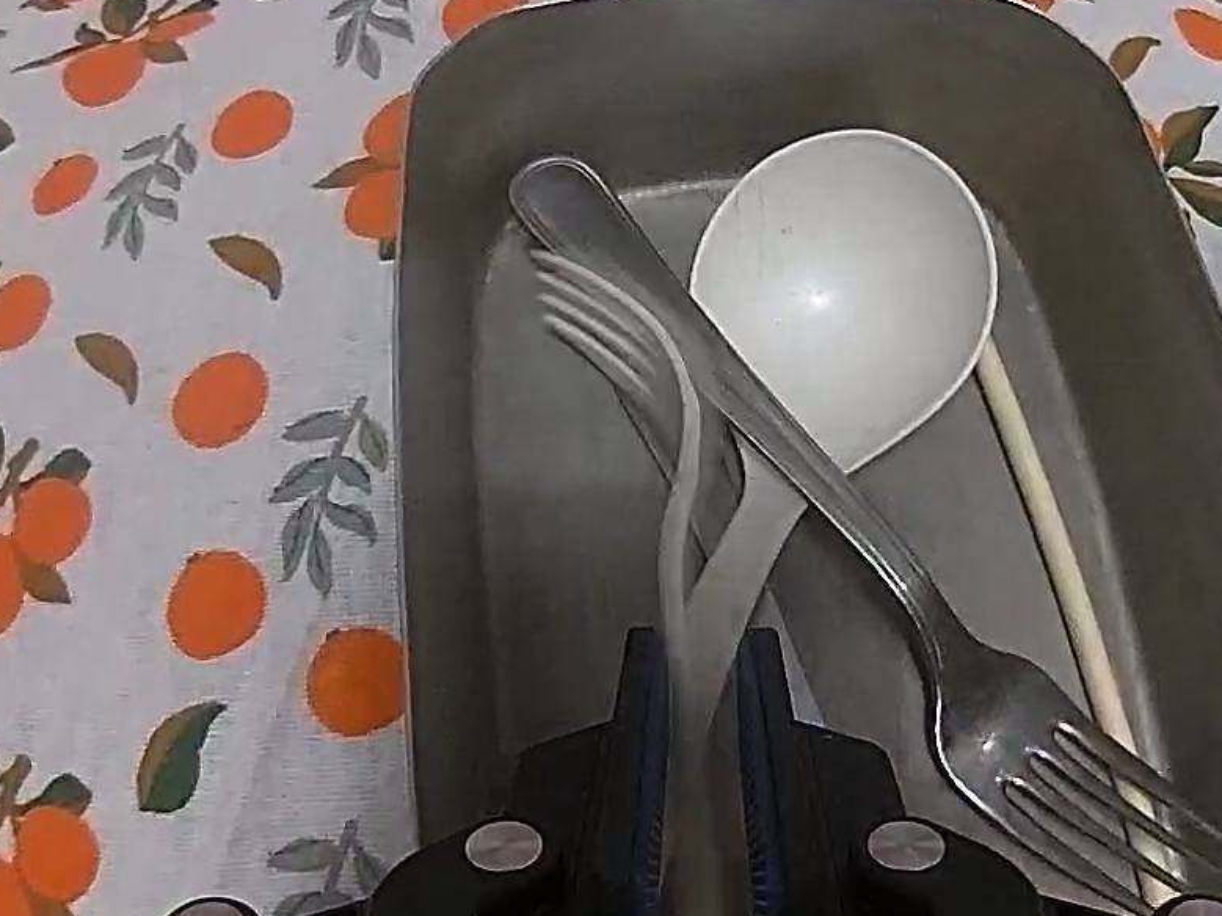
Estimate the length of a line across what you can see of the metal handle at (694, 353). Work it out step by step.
Real size ≈ 11.6 cm
Endpoints: (529, 164), (945, 640)
Size in the image = √((945 − 529)² + (640 − 164)²) = 632 px
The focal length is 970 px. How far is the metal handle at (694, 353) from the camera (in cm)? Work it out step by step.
Depth = focal length × real size ÷ size in the image = 970 × 11.6 ÷ 632 = 17.8 cm
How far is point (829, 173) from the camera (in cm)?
17.1
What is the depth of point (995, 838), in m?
0.148
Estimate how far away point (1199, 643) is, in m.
0.146
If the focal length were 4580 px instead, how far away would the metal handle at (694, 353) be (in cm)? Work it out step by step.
Depth = focal length × real size ÷ size in the image = 4580 × 11.6 ÷ 632 = 84.1 cm
